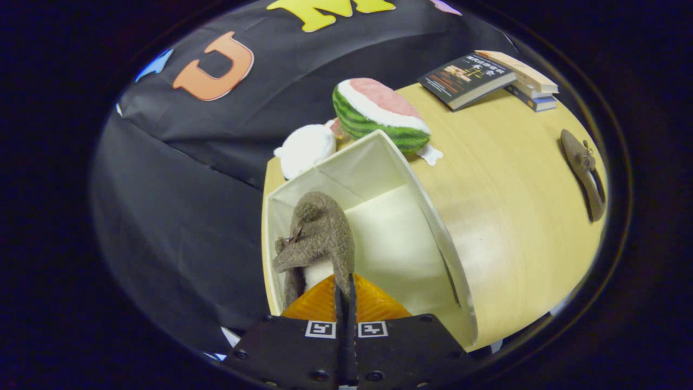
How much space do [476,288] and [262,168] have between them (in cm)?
92.7

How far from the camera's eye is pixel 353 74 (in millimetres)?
454

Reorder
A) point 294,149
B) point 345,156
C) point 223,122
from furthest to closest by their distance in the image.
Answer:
point 223,122
point 294,149
point 345,156

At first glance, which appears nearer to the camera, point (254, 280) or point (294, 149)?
point (294, 149)

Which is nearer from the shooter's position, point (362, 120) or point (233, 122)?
point (362, 120)

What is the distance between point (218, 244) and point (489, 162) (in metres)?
0.972

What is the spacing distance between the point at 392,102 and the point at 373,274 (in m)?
0.350

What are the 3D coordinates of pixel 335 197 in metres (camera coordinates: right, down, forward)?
(-0.027, -0.001, 0.297)

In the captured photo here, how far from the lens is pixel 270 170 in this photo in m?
0.629

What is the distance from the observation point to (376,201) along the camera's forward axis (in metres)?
0.326

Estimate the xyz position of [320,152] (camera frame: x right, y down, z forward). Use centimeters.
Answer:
(-6.5, -11.2, 35.5)

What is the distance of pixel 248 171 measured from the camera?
2.495 feet

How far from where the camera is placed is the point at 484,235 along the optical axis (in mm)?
209

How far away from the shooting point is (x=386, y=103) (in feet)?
0.874

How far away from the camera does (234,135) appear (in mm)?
557

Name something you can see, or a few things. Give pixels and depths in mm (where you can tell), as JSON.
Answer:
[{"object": "brown fuzzy shoe", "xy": [319, 232]}, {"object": "plush watermelon slice", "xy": [379, 113], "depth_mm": 263}, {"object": "white plush toy", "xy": [306, 149], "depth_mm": 357}, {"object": "round wooden table", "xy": [514, 216]}, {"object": "open white storage box", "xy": [411, 179]}]

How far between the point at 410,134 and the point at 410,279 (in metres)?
0.269

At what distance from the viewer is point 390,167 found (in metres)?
0.249
